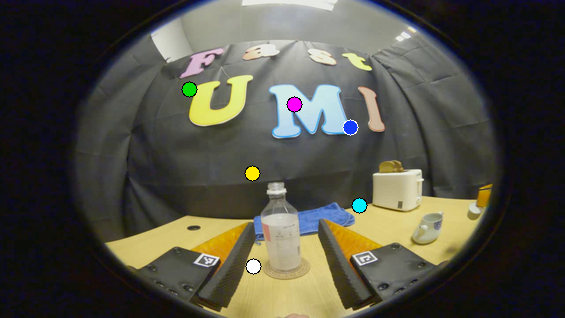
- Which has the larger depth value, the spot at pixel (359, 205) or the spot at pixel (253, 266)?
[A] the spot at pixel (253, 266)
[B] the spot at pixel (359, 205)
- B
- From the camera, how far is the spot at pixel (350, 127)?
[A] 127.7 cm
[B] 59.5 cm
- B
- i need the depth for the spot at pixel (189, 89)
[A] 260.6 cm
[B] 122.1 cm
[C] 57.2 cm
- C
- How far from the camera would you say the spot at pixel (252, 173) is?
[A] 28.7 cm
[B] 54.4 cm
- B
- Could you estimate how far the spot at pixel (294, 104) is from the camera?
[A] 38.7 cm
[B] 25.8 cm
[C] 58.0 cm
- C
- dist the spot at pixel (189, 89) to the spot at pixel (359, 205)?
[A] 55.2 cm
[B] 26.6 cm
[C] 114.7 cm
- C
